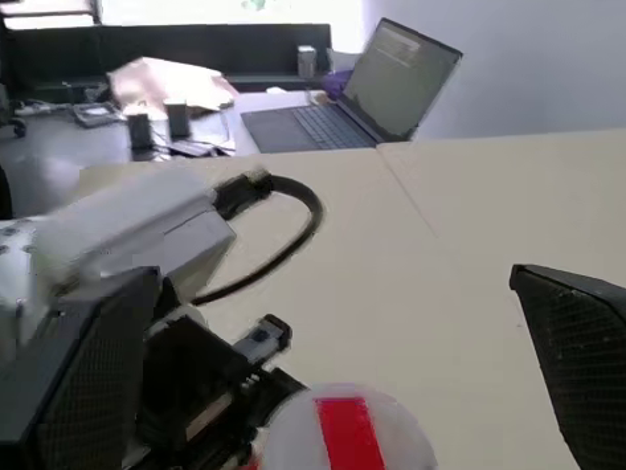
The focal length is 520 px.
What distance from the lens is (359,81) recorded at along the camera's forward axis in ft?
3.730

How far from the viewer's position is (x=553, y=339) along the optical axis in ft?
0.298

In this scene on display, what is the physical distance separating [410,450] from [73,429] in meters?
0.080

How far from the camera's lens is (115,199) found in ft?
0.418

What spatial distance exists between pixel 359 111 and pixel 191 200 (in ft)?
3.323

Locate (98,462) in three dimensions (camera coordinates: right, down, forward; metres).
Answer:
(-0.030, 0.032, 0.071)

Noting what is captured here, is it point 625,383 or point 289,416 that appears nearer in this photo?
point 625,383

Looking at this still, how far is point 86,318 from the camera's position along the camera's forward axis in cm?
7.2

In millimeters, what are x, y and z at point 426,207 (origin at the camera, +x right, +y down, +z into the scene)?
(123, -30, 575)

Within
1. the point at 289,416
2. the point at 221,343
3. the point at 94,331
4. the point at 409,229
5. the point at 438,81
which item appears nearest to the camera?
the point at 94,331

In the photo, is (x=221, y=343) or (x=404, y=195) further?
(x=404, y=195)

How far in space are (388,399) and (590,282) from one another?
0.059m

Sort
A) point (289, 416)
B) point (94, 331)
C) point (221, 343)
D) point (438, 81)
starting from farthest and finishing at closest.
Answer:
1. point (438, 81)
2. point (221, 343)
3. point (289, 416)
4. point (94, 331)

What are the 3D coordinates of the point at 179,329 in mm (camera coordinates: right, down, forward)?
(-45, 32, 175)

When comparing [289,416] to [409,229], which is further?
[409,229]

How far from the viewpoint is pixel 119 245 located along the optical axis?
12.4 cm

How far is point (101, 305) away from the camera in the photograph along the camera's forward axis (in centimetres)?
7.6

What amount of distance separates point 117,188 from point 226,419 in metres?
0.089

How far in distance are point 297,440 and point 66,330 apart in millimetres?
65

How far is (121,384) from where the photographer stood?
0.264ft

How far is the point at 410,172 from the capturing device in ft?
2.108

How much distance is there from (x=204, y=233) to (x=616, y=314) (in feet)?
0.315

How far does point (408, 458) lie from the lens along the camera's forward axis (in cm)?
11.8
